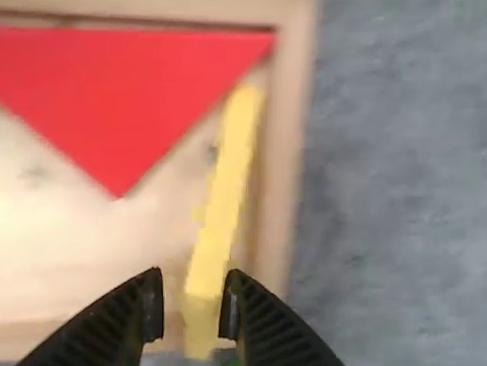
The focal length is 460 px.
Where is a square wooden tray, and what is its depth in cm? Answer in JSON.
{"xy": [294, 121], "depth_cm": 16.0}
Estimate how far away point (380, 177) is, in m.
0.186
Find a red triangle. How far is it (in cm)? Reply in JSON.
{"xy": [100, 85], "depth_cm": 14.5}
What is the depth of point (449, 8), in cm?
16.7
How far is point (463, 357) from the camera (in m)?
0.239
